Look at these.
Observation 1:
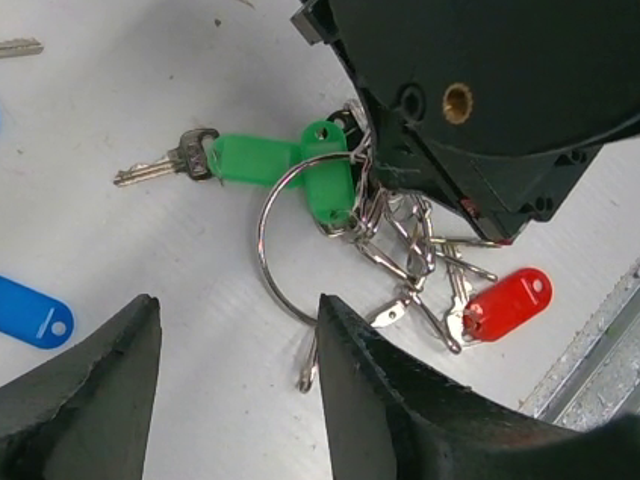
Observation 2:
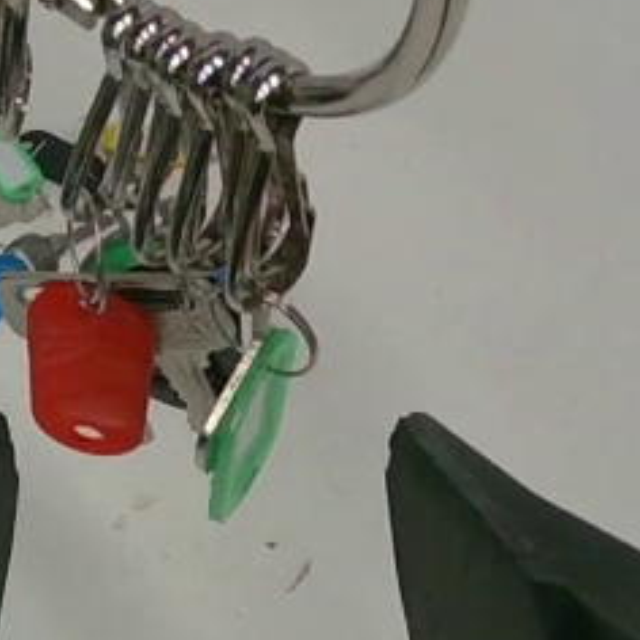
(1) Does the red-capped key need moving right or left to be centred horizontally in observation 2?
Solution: right
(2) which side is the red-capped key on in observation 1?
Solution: right
